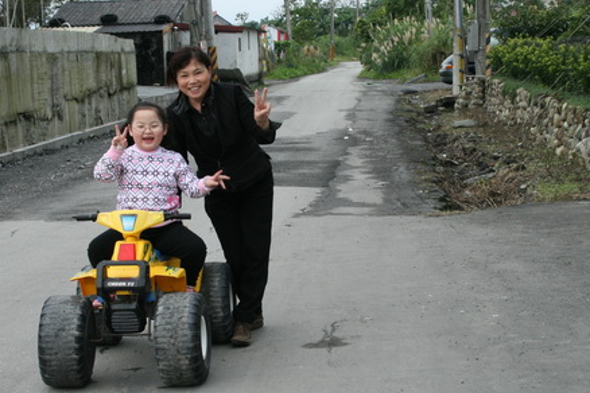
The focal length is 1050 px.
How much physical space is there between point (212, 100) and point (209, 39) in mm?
27236

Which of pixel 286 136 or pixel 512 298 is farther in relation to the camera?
pixel 286 136

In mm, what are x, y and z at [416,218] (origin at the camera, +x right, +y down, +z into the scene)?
(1325, 241, 11351)

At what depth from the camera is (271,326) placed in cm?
673

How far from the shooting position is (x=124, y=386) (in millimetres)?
5521

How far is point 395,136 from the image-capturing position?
2130 cm

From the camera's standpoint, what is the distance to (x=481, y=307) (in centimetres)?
701

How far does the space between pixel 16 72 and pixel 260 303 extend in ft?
43.5

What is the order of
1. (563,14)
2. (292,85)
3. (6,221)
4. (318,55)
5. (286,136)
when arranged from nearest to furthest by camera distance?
(6,221)
(286,136)
(563,14)
(292,85)
(318,55)

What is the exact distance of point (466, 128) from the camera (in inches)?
845

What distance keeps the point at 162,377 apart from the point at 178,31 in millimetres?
40041

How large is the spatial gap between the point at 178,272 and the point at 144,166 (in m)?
0.65

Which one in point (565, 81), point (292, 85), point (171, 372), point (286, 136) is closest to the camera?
point (171, 372)

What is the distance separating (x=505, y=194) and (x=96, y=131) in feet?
41.6

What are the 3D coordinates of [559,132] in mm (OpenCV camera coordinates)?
(3924, -949, 15473)

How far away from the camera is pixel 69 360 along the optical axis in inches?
207

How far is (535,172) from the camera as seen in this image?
46.0 ft

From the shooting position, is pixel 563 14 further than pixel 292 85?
No

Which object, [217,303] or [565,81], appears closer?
[217,303]

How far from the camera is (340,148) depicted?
63.4 feet

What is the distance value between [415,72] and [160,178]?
42.5m

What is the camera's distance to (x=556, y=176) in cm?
1348

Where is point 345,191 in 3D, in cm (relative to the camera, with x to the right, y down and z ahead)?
(66, -6, 1360)
